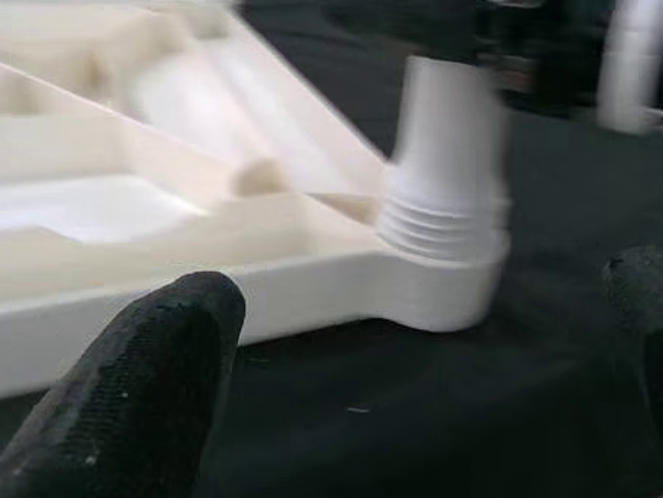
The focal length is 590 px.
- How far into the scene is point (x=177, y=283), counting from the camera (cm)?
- approx. 9.3 cm
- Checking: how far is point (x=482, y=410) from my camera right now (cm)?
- approx. 21.2 cm
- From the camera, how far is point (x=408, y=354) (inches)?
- approx. 8.7 in
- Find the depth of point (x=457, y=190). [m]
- approx. 0.219 m
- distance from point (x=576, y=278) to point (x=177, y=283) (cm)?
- approx. 21.7 cm
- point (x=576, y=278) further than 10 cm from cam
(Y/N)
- Y
